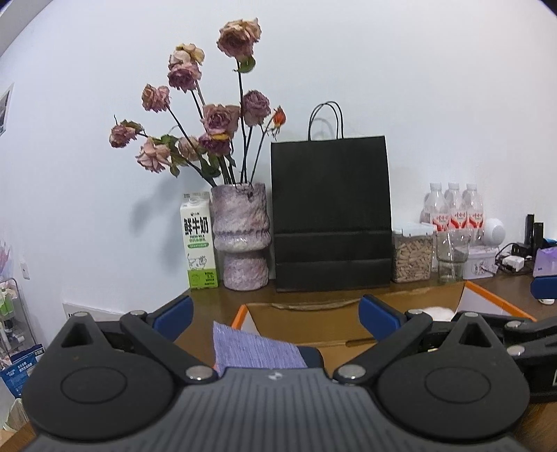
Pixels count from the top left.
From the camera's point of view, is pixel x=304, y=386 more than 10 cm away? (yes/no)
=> No.
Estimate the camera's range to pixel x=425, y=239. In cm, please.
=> Roughly 51.8 cm.
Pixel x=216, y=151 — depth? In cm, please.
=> Roughly 48.3 cm.
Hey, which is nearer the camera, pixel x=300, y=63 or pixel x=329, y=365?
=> Pixel x=329, y=365.
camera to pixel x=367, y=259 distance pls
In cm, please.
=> Roughly 53.7 cm.
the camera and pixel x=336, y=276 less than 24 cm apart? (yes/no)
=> No.
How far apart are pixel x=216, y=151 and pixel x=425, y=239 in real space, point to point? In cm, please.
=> Roughly 48.9 cm.
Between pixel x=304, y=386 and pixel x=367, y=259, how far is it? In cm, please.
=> Roughly 51.9 cm.
